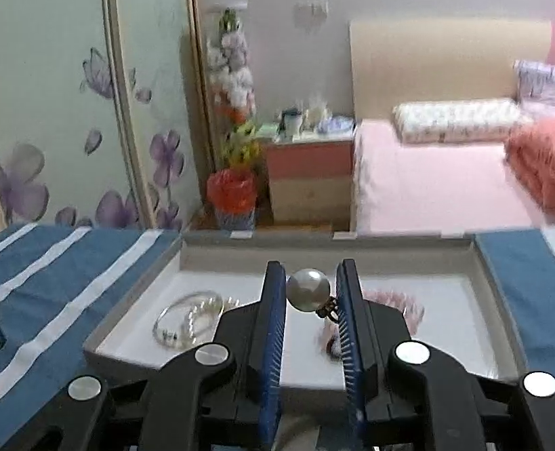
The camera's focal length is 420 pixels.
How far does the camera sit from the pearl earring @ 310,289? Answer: Roughly 12.1 cm.
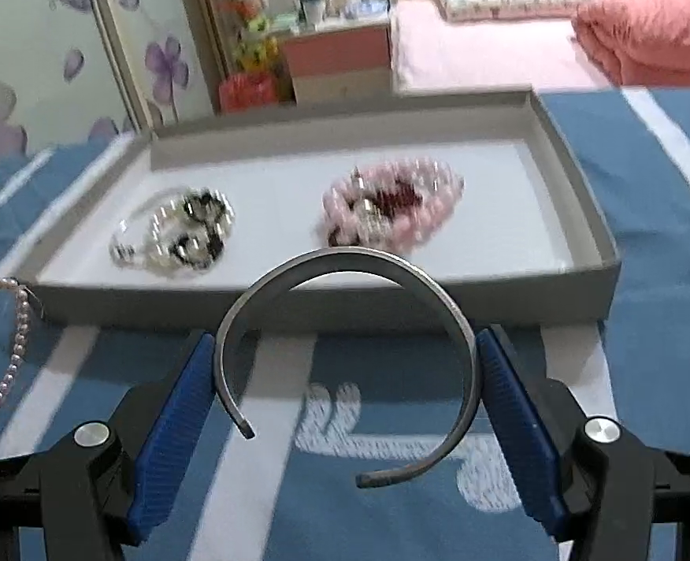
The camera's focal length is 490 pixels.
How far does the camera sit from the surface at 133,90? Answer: Roughly 149.7 cm.
